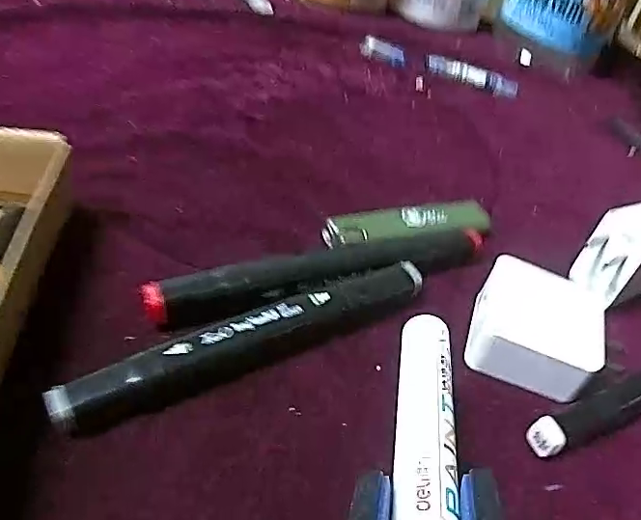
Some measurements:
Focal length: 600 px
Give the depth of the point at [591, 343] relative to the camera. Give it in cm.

20.6

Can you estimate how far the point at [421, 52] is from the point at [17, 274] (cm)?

33.8

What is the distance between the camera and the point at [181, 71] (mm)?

339

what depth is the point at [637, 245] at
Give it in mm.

230

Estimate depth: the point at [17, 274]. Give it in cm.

17.5

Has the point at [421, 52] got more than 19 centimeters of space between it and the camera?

Yes.

